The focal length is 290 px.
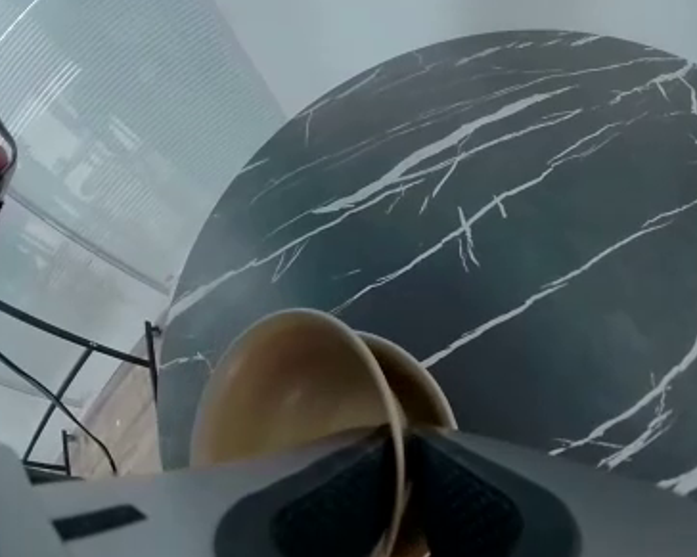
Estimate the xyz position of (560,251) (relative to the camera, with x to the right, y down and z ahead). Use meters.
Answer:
(0.144, -0.019, 0.165)

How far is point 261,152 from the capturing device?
15.60 inches

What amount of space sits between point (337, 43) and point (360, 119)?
36.22 inches

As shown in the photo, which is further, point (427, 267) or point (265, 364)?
point (427, 267)

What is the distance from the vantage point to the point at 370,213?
9.89 inches

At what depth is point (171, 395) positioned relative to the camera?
25.4 centimetres

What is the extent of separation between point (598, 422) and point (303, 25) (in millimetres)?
1464

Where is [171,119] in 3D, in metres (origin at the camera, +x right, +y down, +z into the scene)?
(-0.803, -0.691, 1.133)

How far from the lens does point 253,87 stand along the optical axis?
4.050 ft

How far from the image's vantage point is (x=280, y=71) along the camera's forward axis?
1.243 metres

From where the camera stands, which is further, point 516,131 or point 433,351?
point 516,131

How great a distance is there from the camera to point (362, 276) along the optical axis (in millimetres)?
223

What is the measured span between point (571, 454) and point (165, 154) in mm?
1612

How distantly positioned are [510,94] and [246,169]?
34.7cm

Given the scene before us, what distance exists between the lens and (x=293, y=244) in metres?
0.272

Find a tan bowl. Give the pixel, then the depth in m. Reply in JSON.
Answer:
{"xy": [276, 399], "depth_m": 0.147}

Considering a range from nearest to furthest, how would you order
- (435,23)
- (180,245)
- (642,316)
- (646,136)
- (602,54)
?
(642,316)
(646,136)
(602,54)
(435,23)
(180,245)

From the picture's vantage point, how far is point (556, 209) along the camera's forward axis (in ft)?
0.587
